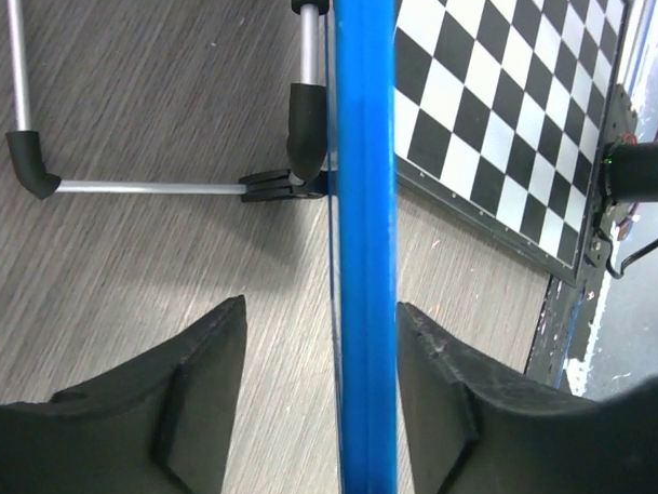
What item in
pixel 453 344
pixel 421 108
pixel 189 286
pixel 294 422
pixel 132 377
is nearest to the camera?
pixel 132 377

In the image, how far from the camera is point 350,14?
0.366 feet

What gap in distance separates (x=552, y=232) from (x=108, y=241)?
361mm

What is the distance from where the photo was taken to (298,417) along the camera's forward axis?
0.897 feet

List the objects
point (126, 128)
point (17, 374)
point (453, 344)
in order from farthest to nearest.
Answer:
point (126, 128) > point (17, 374) > point (453, 344)

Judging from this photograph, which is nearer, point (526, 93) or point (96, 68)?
point (96, 68)

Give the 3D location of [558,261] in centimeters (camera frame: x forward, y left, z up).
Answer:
(42.3, -20.8, -1.3)

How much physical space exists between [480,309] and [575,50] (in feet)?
0.829

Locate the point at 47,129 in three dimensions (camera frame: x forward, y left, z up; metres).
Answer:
(0.185, 0.113, 0.047)

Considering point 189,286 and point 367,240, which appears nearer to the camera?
point 367,240

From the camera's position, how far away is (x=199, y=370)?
0.094 metres

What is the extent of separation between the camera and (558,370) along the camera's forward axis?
476 millimetres

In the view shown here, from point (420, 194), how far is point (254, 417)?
0.557ft

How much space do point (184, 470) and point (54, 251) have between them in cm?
14.2

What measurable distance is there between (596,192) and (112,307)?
18.38 inches

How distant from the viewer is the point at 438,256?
1.135 feet

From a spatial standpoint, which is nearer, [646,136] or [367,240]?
[367,240]

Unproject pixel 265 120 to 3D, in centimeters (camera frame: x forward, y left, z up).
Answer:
(24.7, 3.4, 6.7)

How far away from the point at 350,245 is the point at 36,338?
14.8cm

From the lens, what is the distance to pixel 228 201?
0.780ft

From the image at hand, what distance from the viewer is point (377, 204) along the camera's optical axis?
0.116m

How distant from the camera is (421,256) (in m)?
0.335

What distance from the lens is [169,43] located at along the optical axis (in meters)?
0.214
